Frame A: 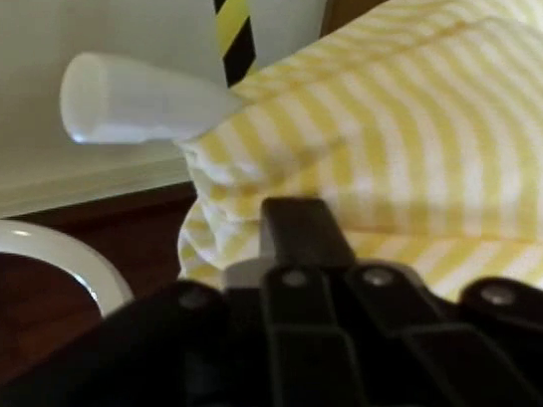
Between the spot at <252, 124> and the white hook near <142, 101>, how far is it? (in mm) Approximately 28 millimeters.
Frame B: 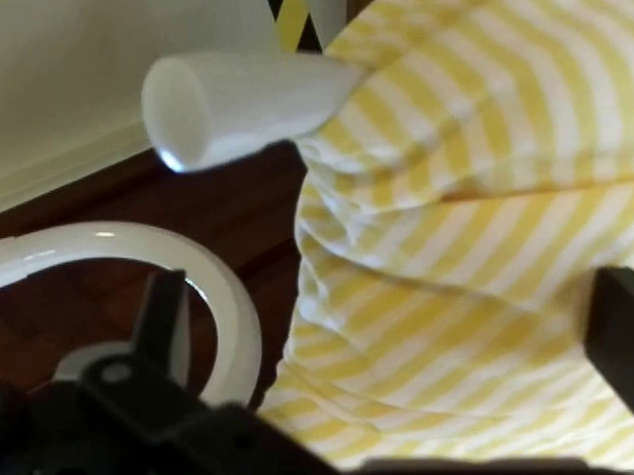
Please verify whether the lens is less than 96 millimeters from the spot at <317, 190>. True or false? False.
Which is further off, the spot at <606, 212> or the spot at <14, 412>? The spot at <606, 212>.
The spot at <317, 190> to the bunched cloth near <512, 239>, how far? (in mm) Approximately 50 millimeters.
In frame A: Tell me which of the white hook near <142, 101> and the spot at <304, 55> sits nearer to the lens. The white hook near <142, 101>.
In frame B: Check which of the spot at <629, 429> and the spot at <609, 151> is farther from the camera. The spot at <629, 429>.
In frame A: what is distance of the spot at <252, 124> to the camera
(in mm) Approximately 164 millimeters.
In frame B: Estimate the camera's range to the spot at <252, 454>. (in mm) Approximately 90 millimeters.
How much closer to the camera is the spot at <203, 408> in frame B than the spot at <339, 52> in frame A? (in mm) 103 millimeters.
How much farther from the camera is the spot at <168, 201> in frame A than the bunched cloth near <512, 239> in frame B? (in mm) 1622 millimeters.
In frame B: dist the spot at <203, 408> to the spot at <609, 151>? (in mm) Approximately 94 millimeters.
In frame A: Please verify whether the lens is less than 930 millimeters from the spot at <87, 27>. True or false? False.
